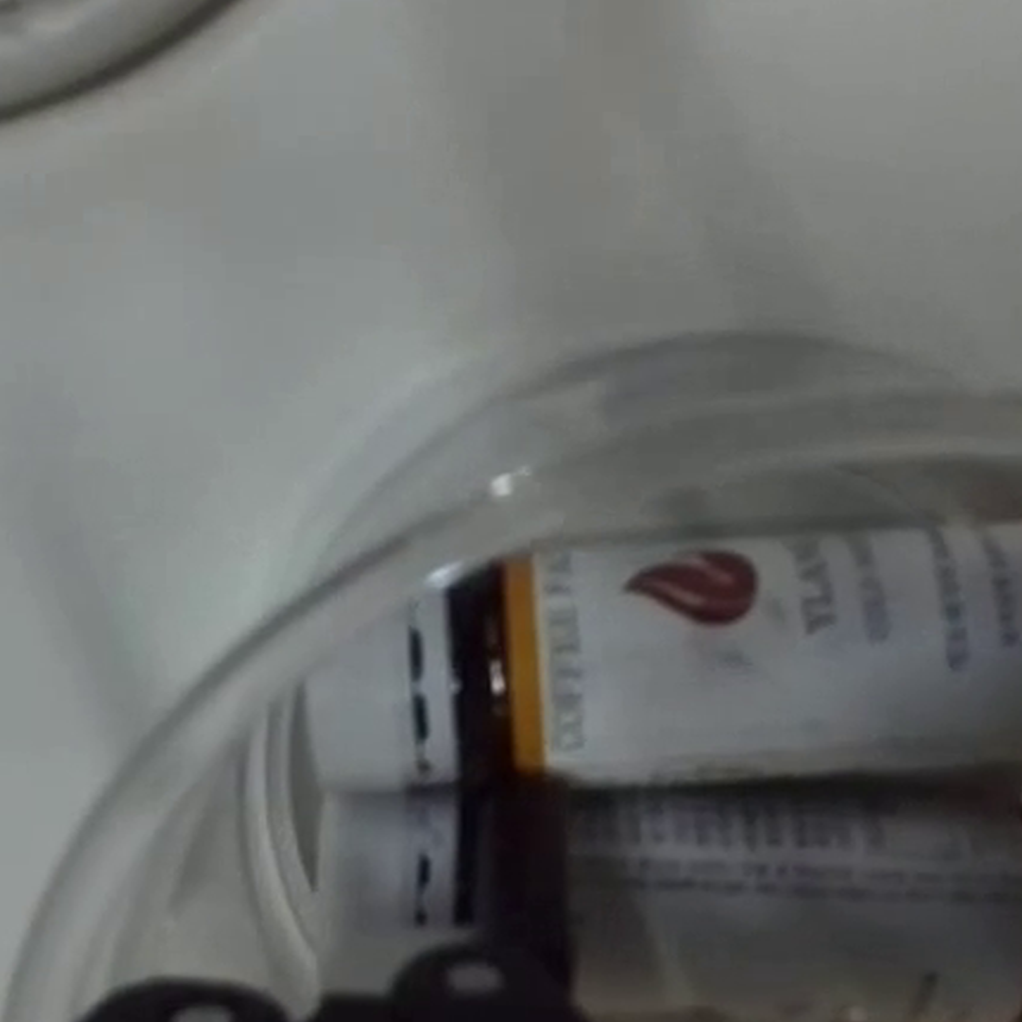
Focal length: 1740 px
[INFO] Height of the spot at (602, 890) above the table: 2.7 cm
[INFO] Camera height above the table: 17.4 cm
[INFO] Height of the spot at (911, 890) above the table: 2.9 cm
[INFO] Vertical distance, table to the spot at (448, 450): 0.0 cm
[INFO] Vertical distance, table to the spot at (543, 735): 2.5 cm
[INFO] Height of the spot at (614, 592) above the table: 2.1 cm
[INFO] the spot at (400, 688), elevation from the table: 2.1 cm
